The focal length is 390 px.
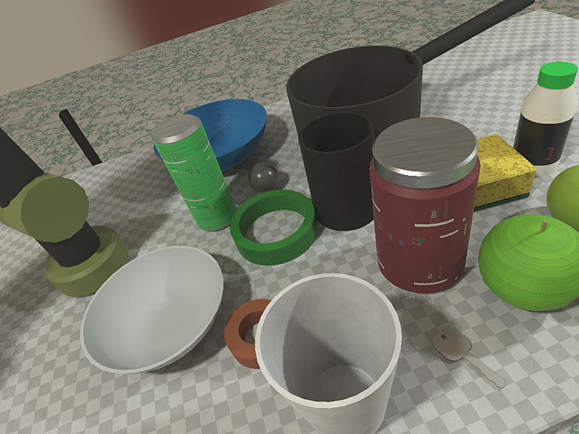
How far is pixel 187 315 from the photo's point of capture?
15.05 inches

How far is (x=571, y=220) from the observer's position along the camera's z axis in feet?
1.113

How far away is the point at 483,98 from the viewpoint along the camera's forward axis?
0.556 m

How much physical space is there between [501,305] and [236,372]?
23.2 centimetres

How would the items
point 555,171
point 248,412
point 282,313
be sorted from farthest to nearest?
point 555,171
point 248,412
point 282,313

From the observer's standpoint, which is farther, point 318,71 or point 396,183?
point 318,71

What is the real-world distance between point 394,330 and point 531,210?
0.260 m

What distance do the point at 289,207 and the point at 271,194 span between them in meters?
0.027

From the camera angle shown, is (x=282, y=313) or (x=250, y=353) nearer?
(x=282, y=313)

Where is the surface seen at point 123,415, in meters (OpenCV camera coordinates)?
(-0.140, 0.168, 0.326)

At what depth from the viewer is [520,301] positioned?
11.51 inches

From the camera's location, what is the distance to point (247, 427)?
0.298 metres

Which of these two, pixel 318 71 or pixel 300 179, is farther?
pixel 318 71

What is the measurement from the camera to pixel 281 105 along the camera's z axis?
67.1cm

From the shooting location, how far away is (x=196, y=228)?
1.582 feet

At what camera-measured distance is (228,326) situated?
1.133 feet

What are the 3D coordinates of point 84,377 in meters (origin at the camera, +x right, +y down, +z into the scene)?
(-0.192, 0.150, 0.361)

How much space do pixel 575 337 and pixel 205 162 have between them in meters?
0.361

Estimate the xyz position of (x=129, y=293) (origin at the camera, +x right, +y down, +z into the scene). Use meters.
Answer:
(-0.166, 0.079, 0.402)

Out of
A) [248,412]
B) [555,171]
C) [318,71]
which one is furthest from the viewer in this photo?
[318,71]

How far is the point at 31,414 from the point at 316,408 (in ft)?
0.970

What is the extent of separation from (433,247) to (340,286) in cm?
9.2

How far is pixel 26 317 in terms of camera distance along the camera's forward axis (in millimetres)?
432
